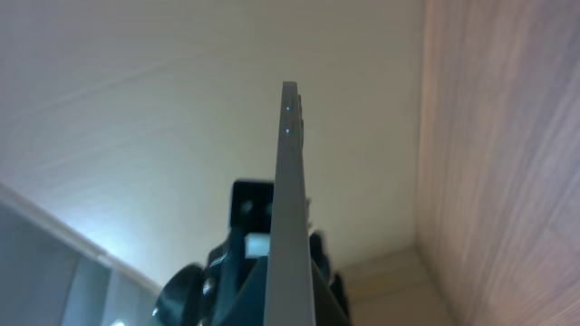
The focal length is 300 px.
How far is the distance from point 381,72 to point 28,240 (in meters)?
2.170

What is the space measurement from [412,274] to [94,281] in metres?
1.849

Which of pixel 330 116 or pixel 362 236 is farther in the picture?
pixel 362 236

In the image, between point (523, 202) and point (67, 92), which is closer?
point (523, 202)

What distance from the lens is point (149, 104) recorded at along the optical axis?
447mm

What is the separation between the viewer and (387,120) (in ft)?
1.824

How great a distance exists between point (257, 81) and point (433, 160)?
383 millimetres

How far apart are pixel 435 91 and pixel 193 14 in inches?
15.18

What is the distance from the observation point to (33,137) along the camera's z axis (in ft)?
1.481

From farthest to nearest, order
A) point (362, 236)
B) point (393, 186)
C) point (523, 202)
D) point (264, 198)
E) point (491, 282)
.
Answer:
point (362, 236) > point (393, 186) > point (491, 282) > point (523, 202) > point (264, 198)

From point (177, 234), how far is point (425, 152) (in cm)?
58.1

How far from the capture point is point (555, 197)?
0.305 metres

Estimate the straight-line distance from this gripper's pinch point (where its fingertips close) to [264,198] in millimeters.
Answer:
130

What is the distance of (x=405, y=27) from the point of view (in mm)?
434

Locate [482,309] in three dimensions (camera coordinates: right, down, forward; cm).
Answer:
(40.5, 30.5, 60.3)

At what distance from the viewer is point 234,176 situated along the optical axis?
1.921ft

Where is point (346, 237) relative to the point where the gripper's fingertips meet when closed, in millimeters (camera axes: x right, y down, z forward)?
(169, 180, 740)

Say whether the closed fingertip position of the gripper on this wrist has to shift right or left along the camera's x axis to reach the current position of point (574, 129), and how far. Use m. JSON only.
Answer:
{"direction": "right", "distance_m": 0.253}

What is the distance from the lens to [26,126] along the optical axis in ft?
1.437

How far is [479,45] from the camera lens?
33.6 centimetres

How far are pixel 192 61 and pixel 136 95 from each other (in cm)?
10.2

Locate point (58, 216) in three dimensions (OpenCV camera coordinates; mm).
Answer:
(-457, 109, 582)

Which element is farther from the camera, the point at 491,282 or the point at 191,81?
the point at 491,282

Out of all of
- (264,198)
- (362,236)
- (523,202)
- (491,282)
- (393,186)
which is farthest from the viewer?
(362,236)

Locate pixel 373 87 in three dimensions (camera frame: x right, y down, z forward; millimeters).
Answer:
(147, -127, 498)

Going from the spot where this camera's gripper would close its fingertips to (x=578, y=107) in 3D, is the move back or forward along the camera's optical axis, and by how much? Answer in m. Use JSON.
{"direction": "forward", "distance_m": 0.151}

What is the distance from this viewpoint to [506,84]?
31.7 centimetres
